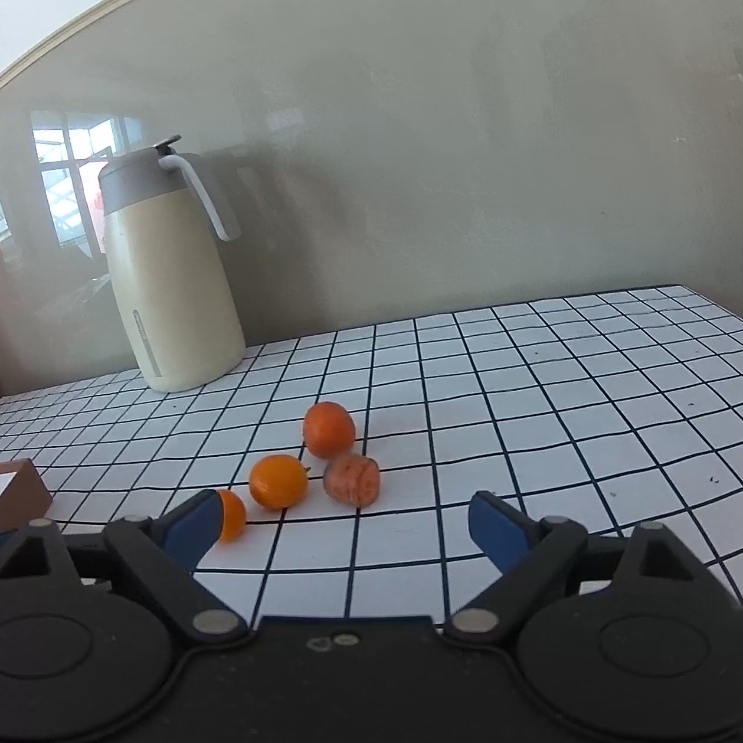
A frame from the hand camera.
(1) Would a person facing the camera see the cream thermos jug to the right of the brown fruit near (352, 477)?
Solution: yes
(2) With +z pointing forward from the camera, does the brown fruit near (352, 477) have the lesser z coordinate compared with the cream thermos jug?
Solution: yes
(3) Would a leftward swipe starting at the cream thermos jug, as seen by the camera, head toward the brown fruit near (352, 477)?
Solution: no
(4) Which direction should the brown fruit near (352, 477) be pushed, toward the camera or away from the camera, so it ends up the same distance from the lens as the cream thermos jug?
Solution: away from the camera
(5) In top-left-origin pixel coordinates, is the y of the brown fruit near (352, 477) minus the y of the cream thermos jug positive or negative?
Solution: positive
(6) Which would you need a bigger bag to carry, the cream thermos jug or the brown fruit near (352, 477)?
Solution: the cream thermos jug
